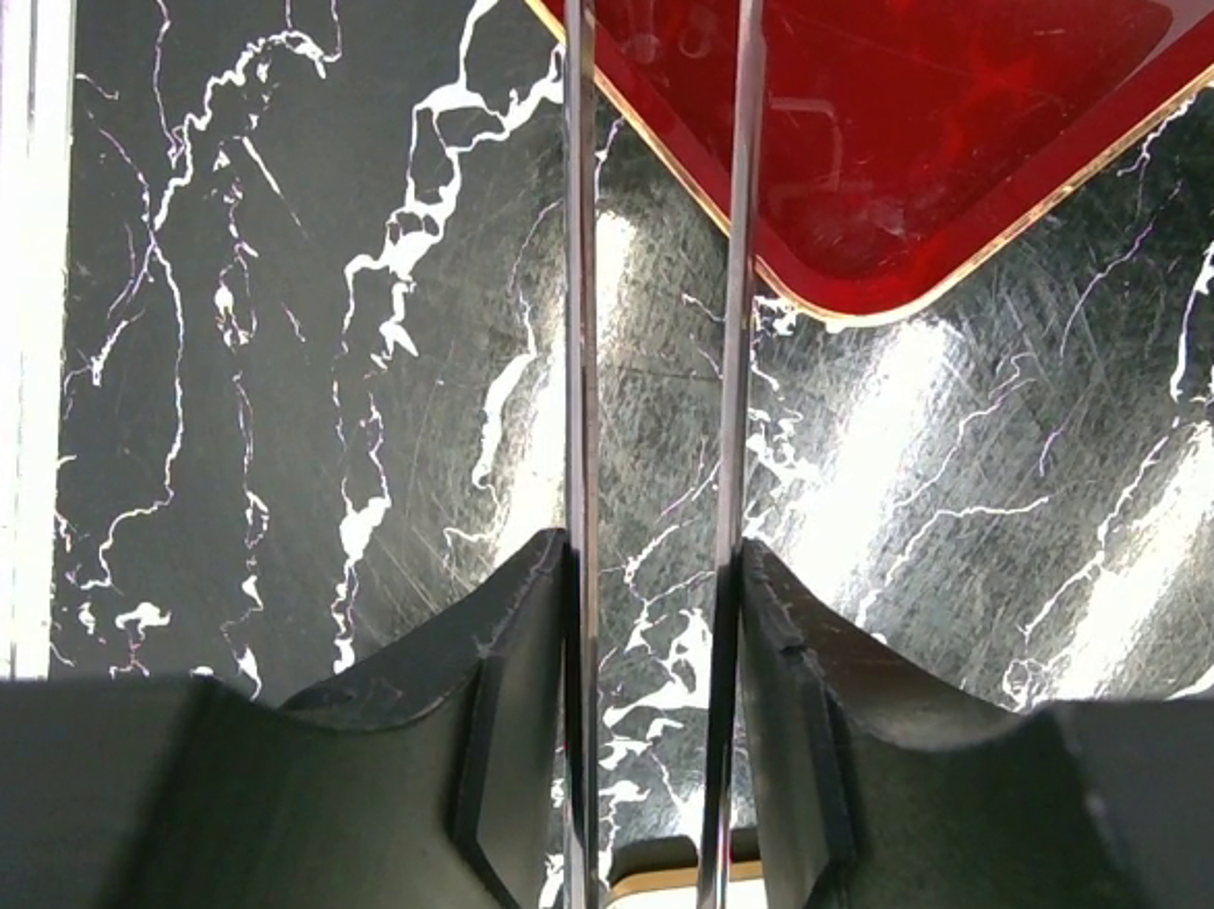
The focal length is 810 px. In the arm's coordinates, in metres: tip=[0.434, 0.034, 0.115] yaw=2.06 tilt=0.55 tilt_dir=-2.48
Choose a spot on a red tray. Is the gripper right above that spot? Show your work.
Red tray: pixel (956, 85)
Spot straight below the gripper: (696, 408)
Gap right in the image ≈ 0.065 m
Gap up in the image ≈ 0.090 m
Image right, in the arm's axes = (cos(yaw), sin(yaw)) = (cos(2.06), sin(2.06)) = (-0.470, 0.883)
Image up, in the arm's axes = (-sin(yaw), cos(yaw)) = (-0.883, -0.470)
Move = gap right × image right + gap up × image up = 0.065 × (-0.470, 0.883) + 0.090 × (-0.883, -0.470) = (-0.110, 0.015) m
New position = tip + move = (0.434, 0.034) + (-0.110, 0.015) = (0.324, 0.049) m
Length of the move = √((-0.110)² + 0.015²) = 0.111 m
Lined up (within 0.02 m)? 0.111 ≥ 0.02, so no
